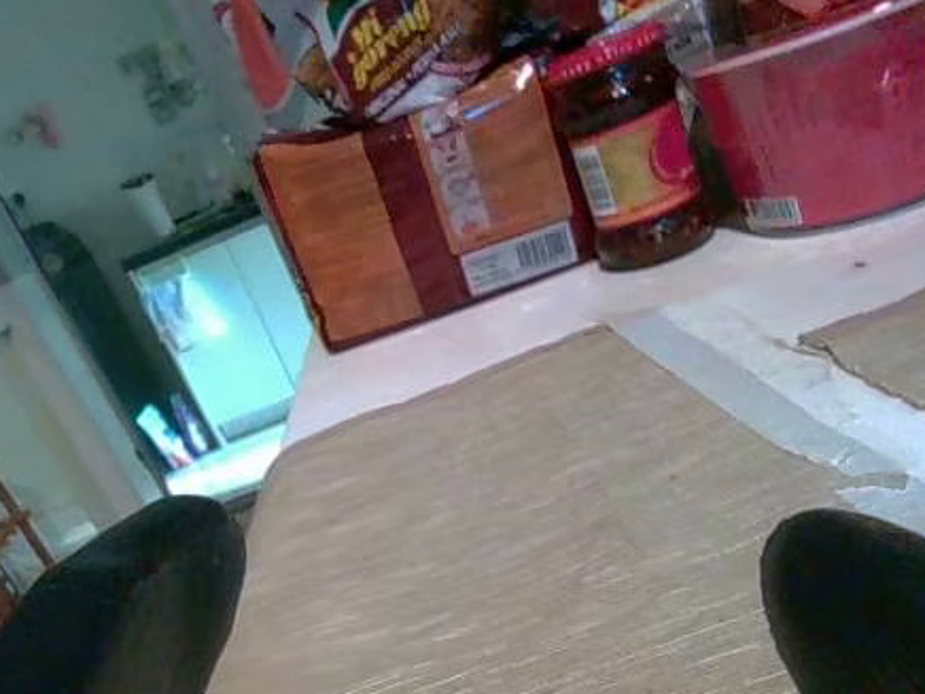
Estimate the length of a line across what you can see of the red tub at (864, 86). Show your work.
Actual size ~ 8.4 cm
Edge pixels: (838, 15), (906, 202)
Size in the image = sqrt((906 - 838)**2 + (202 - 15)**2) = 199 px
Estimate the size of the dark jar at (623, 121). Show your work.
Actual size ~ 11.0 cm
Edge pixels: (598, 38), (666, 259)
Size in the image = sqrt((666 - 598)**2 + (259 - 38)**2) = 231 px
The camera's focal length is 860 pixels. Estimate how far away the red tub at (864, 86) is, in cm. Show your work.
Distance = focal length * actual size / size in the image = 860 * 8.4 / 199 = 36.3 cm
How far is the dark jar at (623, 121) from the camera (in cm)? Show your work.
Distance = focal length * actual size / size in the image = 860 * 11.0 / 231 = 41.0 cm
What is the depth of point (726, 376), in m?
0.293
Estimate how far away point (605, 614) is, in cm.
20.4
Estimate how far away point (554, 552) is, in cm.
23.6
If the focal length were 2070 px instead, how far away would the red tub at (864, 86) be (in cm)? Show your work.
Distance = focal length * actual size / size in the image = 2070 * 8.4 / 199 = 87.4 cm
